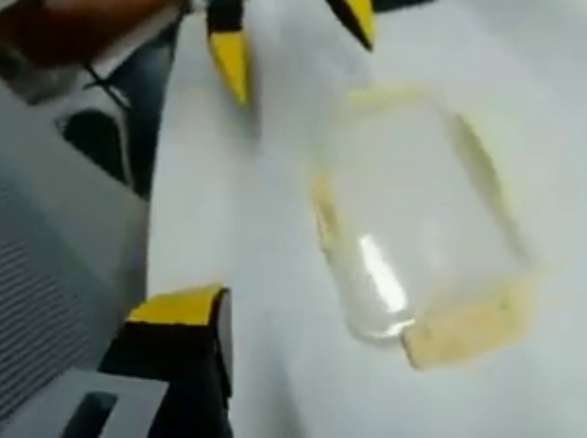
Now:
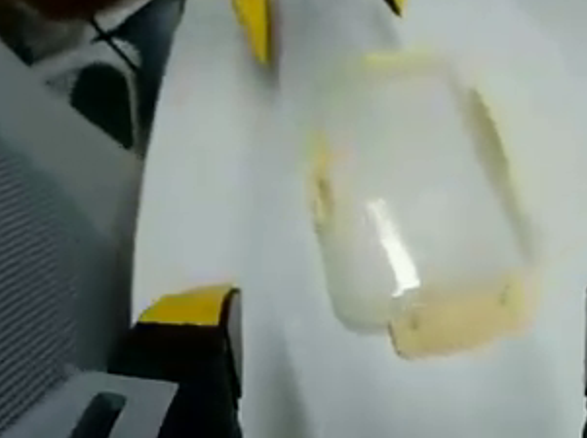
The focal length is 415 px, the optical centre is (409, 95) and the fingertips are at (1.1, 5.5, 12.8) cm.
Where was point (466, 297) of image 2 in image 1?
[471, 305]
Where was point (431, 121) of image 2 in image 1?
[420, 149]
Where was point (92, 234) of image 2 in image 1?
[97, 281]
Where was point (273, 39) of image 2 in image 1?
[253, 81]
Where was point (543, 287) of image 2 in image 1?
[542, 292]
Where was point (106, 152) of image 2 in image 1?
[109, 191]
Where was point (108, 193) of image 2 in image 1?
[112, 234]
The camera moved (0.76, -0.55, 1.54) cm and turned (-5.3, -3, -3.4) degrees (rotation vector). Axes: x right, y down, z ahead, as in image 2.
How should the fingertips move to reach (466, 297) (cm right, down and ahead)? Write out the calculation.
Match in image 1: (471, 305)
Lens distortion: too large to triangulate
Depth by eye ≈ 18.4 cm
Right of the camera ≈ 2.8 cm
Down from the camera ≈ 9.9 cm
Offset = (right, down, depth) - fingertips = (2.8, 9.9, 18.4) - (1.1, 5.5, 12.8) = (1.7, 4.4, 5.6) cm
Between the fingers? no
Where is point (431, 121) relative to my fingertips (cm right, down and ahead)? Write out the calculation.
Match in image 1: (420, 149)
Lens distortion: too large to triangulate
Depth by eye ≈ 26.6 cm
Right of the camera = (x - centre x) * depth / focal length = (431 - 409) * 26.6 / 415 = 1.4 cm
Down from the camera = (y - centre y) * depth / focal length = (121 - 95) * 26.6 / 415 = 1.7 cm
Offset = (right, down, depth) - fingertips = (1.4, 1.7, 26.6) - (1.1, 5.5, 12.8) = (0.3, -3.8, 13.8) cm
Between the fingers? no
